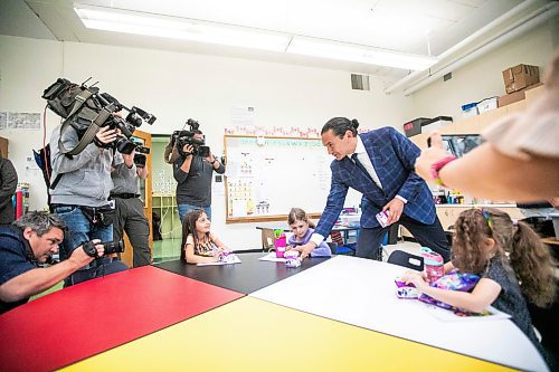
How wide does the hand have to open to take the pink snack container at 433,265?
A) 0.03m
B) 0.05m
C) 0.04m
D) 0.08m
D

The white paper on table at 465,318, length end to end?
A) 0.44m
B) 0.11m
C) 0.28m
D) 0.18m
C

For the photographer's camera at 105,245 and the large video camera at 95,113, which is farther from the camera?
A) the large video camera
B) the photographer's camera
A

